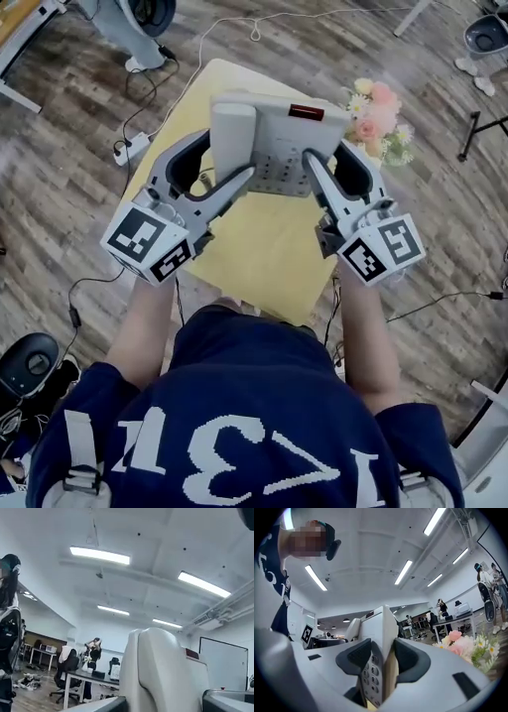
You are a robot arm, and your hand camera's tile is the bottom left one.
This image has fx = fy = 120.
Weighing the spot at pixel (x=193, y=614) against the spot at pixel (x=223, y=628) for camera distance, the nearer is the spot at pixel (x=223, y=628).
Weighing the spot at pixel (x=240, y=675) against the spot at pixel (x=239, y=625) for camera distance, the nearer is the spot at pixel (x=240, y=675).
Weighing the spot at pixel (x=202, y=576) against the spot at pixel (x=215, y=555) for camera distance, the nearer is the spot at pixel (x=215, y=555).
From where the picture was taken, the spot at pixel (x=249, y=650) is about 200 centimetres away.
